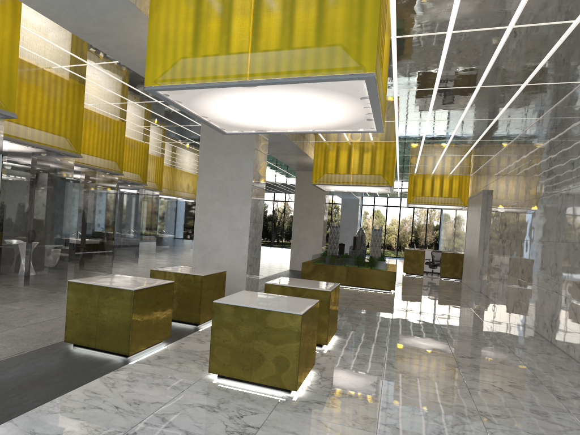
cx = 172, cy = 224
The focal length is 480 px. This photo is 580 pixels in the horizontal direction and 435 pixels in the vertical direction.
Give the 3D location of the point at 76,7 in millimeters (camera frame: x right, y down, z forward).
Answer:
(-1425, -3247, 7206)

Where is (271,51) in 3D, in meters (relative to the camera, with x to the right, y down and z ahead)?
(1.26, -2.21, 6.15)

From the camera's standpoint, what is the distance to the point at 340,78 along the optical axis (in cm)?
579

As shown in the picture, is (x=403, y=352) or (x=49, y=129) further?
(x=49, y=129)

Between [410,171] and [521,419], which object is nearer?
[521,419]

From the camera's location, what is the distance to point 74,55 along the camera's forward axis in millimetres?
11175

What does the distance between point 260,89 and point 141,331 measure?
421cm

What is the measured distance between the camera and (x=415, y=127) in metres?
16.1

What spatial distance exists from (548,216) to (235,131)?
8.89 metres

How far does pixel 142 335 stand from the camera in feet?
26.2

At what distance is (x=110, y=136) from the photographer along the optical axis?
17813mm

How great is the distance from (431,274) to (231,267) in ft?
67.5

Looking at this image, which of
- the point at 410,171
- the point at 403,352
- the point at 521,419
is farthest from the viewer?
the point at 410,171

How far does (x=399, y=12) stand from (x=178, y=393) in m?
6.87

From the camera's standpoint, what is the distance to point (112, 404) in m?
5.89

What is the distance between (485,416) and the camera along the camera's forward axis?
6376 mm

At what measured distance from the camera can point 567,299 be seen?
10.6 metres

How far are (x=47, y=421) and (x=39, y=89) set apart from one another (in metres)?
8.90

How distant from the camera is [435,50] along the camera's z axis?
9.29 meters

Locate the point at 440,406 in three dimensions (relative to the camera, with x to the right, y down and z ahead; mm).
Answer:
(3660, 2487, 6623)

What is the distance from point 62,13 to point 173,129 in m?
12.2

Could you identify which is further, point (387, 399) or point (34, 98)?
point (34, 98)

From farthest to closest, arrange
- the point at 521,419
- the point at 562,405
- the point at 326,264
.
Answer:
the point at 326,264
the point at 562,405
the point at 521,419
